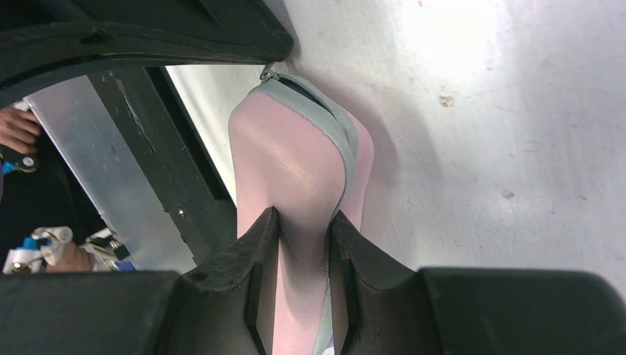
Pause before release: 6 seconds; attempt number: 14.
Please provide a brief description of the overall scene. A pink zippered pouch with grey trim is held between two black gripper fingers above a pale, speckled surface. A dark structure extends in from the upper left. Beyond the edge of the surface, a person's hands and dark clothing are partly visible.
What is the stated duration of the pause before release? The pause before release is 6 seconds.
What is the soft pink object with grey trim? A zippered pouch.
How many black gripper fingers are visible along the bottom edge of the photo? There are two black gripper fingers.
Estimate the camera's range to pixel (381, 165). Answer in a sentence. The camera is 15.6 centimeters from pixel (381, 165).
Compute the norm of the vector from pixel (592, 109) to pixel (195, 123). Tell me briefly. Around 23.7 centimeters, point to point.
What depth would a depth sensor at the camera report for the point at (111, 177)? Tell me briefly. 49.3 centimeters from the camera.
